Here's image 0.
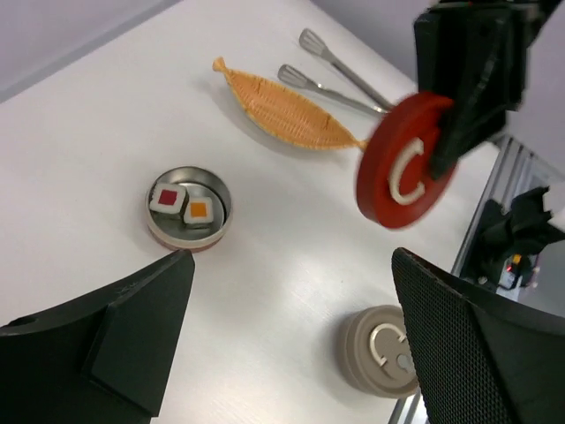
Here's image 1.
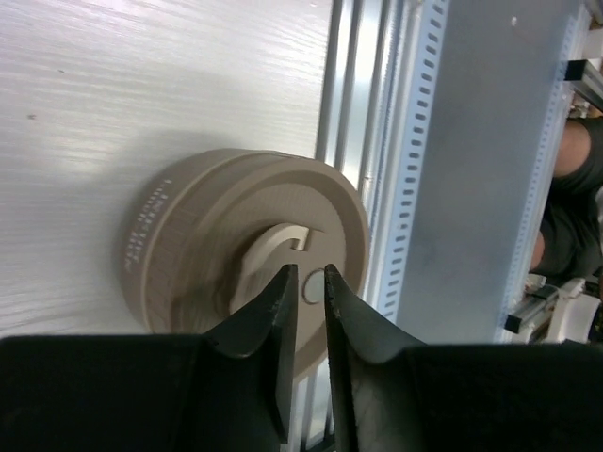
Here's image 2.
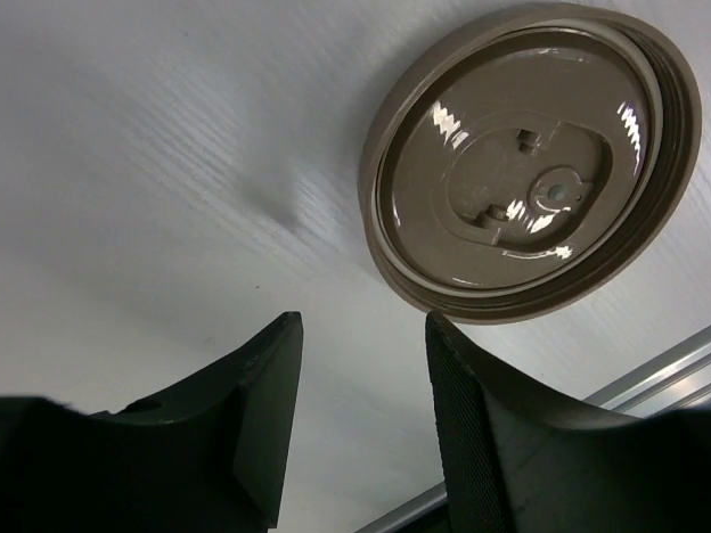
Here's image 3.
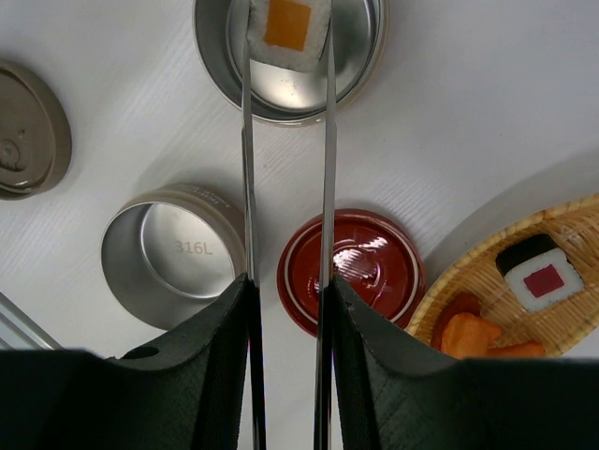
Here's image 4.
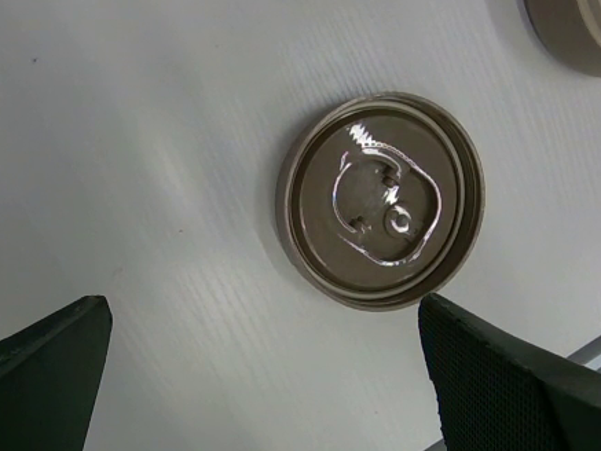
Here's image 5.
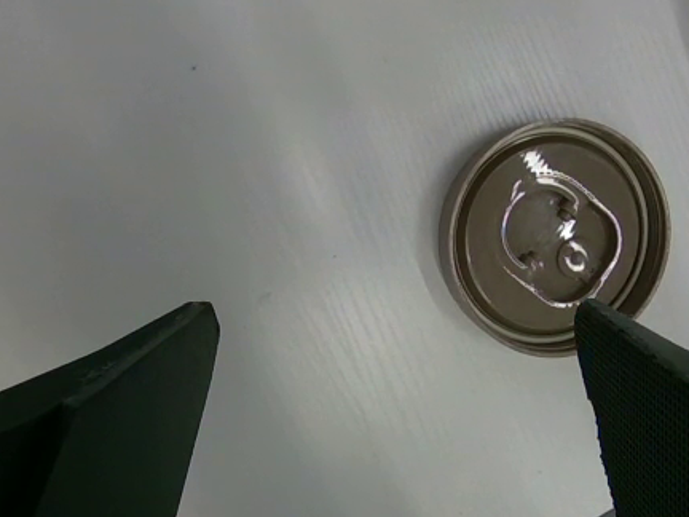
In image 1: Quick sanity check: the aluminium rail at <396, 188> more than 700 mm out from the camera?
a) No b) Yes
a
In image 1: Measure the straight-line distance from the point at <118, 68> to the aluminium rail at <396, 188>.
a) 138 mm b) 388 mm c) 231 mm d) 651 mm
c
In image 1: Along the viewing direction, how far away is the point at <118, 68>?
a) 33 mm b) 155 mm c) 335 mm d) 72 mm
b
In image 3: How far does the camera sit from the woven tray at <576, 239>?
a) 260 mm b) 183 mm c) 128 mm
a
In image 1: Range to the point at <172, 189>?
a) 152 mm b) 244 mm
a
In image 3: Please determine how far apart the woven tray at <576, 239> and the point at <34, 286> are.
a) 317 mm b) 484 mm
b
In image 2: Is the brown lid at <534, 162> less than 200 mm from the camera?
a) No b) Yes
b
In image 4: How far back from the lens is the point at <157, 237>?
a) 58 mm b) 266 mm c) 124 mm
b
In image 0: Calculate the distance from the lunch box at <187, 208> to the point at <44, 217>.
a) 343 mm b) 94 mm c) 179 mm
c
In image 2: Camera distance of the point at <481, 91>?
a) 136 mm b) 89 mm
a
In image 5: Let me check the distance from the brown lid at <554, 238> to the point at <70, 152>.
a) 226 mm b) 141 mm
a
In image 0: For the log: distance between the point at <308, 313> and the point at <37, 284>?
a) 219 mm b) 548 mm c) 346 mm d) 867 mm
c
